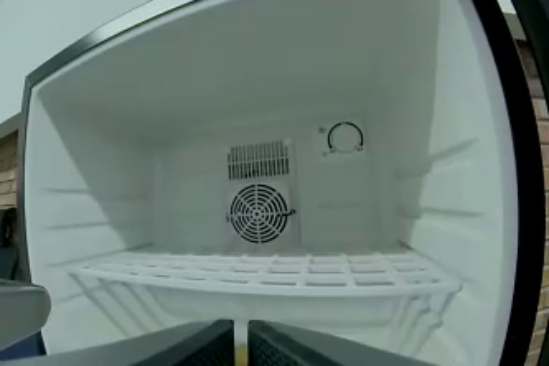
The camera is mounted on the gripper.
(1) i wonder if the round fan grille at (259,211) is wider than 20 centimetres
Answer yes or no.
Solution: no
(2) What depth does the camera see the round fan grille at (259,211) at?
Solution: roughly 343 millimetres
